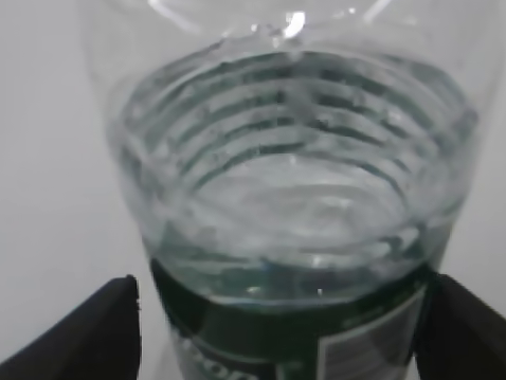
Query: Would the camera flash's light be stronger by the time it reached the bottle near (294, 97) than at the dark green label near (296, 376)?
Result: no
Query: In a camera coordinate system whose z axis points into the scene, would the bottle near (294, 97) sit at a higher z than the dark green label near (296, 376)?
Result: yes
